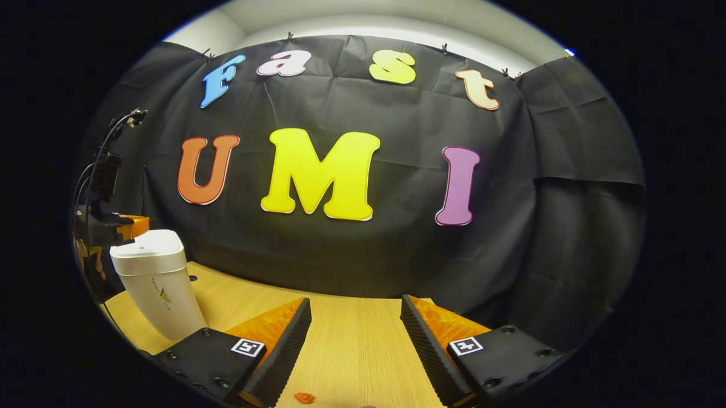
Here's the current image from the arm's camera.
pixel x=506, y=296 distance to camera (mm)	661
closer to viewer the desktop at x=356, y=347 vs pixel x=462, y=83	desktop at x=356, y=347
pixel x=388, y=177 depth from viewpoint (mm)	588
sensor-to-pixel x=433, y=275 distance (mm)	656
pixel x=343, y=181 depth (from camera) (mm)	579
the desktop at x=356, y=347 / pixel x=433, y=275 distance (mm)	411
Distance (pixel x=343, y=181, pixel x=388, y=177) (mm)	136
